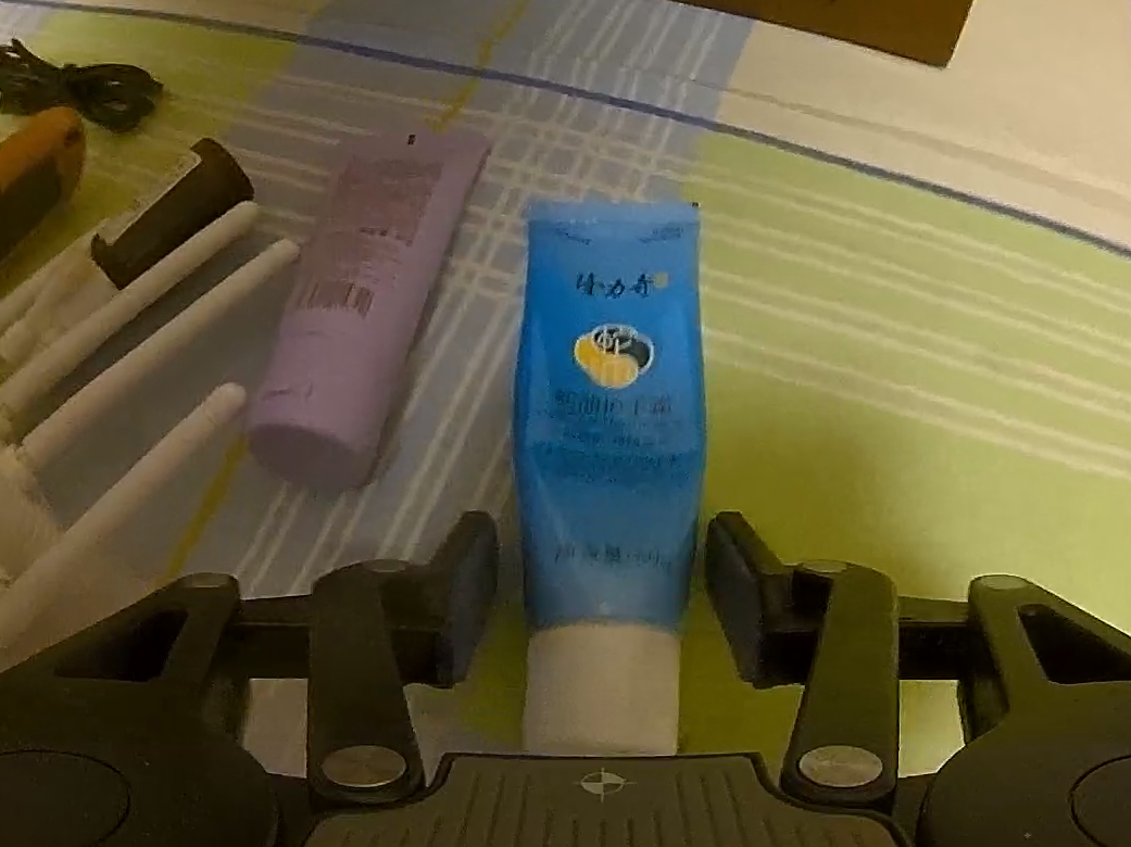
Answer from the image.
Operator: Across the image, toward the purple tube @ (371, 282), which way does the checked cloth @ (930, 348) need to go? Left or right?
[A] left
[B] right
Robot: [A]
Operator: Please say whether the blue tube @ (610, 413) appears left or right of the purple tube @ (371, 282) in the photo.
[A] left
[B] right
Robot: [B]
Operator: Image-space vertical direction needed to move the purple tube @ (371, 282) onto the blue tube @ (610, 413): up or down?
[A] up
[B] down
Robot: [B]
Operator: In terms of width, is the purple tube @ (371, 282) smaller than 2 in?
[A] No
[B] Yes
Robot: [B]
